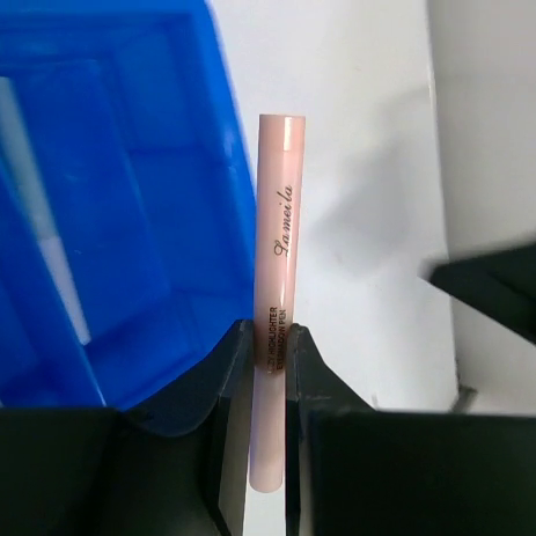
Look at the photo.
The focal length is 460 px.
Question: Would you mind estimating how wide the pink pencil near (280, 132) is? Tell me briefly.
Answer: Somewhere near 12 millimetres.

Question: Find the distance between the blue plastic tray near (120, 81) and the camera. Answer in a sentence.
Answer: It's roughly 223 millimetres from the lens.

